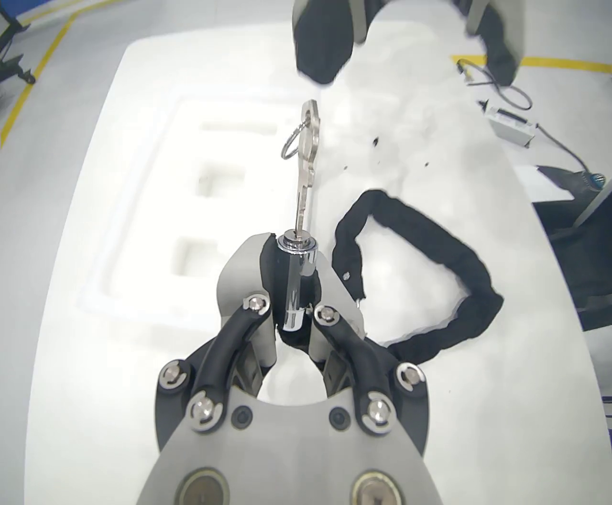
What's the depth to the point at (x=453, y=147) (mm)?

roughly 306 mm

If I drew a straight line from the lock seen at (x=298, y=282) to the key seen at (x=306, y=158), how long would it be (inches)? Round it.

roughly 2 in

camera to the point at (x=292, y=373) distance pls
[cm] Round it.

roughly 21 cm

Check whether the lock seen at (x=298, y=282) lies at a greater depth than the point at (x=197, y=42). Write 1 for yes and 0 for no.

0

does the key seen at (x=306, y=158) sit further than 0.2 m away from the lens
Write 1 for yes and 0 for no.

0

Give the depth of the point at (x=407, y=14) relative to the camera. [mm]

roughly 1400 mm

